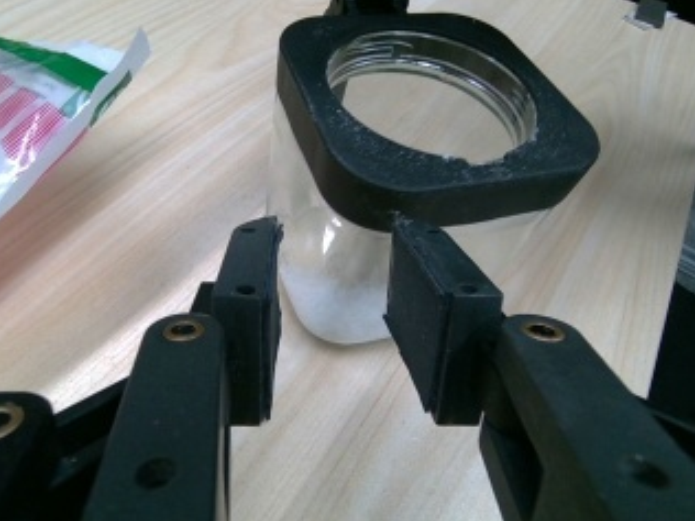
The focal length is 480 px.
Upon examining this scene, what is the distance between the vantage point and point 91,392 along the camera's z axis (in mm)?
144

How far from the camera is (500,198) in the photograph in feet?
0.411

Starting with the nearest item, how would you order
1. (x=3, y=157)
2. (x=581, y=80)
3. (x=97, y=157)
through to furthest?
(x=3, y=157)
(x=97, y=157)
(x=581, y=80)

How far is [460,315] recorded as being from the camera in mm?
79

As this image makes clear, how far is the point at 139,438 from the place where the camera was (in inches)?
2.02

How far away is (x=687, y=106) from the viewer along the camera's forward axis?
316 millimetres

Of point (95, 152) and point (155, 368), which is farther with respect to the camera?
point (95, 152)

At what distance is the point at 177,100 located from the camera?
23.4 centimetres

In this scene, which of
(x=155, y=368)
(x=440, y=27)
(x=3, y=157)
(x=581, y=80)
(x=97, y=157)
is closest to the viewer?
(x=155, y=368)

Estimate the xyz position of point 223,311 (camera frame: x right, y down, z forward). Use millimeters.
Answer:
(-20, 8, 76)

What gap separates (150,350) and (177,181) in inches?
5.97

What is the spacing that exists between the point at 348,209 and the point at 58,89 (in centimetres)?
10.3

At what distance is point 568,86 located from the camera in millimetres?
308

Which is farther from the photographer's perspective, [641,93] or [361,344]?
[641,93]

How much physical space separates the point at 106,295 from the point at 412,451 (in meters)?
0.118

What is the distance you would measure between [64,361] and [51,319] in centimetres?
1.7

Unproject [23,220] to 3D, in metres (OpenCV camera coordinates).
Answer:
(-0.127, -0.016, 0.176)

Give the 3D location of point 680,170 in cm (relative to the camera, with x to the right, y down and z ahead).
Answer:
(17.9, -4.9, 27.4)

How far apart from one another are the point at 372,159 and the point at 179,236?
0.101m

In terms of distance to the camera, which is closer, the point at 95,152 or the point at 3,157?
the point at 3,157

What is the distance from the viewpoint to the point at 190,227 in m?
0.189

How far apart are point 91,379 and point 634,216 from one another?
249 millimetres

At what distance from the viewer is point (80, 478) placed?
5.8cm
